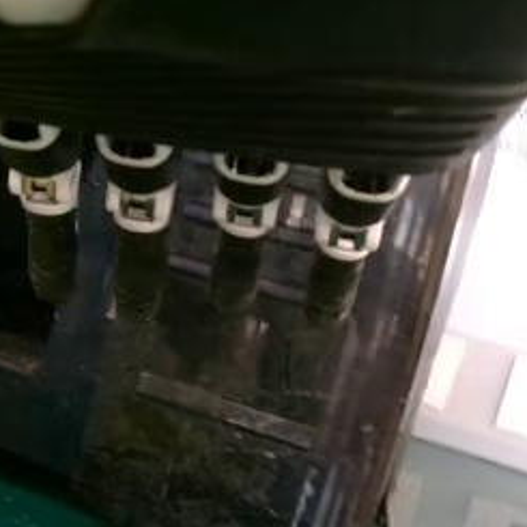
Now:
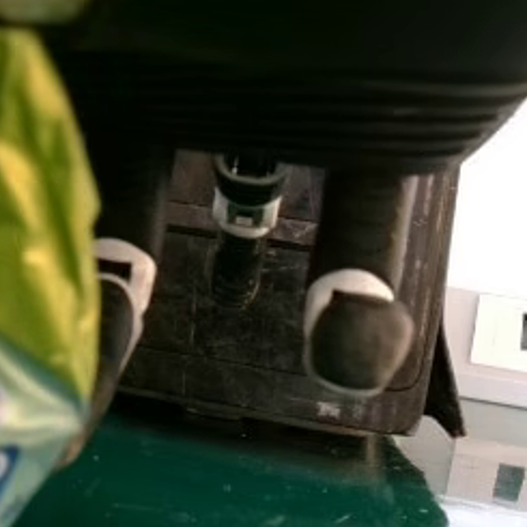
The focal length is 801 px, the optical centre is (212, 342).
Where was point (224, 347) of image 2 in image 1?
[185, 503]
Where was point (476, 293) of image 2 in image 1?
[512, 351]
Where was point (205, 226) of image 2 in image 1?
[181, 400]
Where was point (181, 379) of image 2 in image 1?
[148, 523]
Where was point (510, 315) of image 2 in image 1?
out of view
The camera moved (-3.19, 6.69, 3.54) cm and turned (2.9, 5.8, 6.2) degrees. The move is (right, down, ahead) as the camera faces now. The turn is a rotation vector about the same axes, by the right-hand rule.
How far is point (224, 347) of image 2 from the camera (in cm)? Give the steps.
In image 1: (185, 503)
Lens distortion: small
Corrected for the turn = (185, 503) rotated by (-2.9, -5.8, -6.2) degrees = (123, 553)
Parallax in y = 553 − 347 = 206 px
Pixels from centre = 553 − 342 = 211 px
Depth = (focal length × move down − pixels from centre × move ahead) / parallax = (801 × 6.69 − 211 × 3.54) / 206 = (5358.69 − 746.94) / 206 = 4611.75 / 206 = 22.4 cm
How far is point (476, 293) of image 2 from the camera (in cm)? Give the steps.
In image 1: (512, 351)
Lens distortion: too large to triangulate
Estimated depth ≈ 68.1 cm
